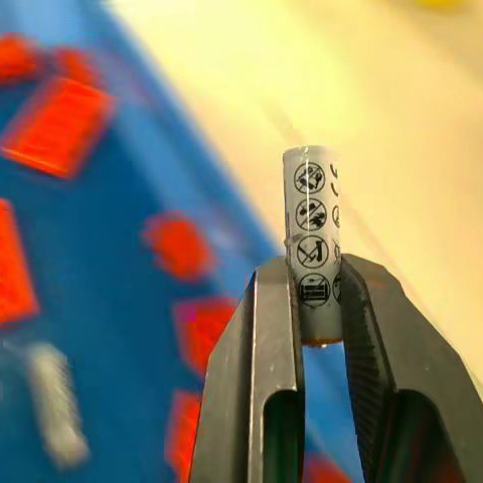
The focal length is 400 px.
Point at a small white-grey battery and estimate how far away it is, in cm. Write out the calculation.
Location: (311, 180)
Edge pixels: (310, 146), (316, 345)
Size in the image = √((316 − 310)² + (345 − 146)²) = 199 px
Actual size ≈ 4.8 cm
Depth = focal length × actual size ÷ size in the image = 400 × 4.8 ÷ 199 = 9.6 cm
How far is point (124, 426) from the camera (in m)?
0.167
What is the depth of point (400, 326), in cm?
6.6
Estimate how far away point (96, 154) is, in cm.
21.9
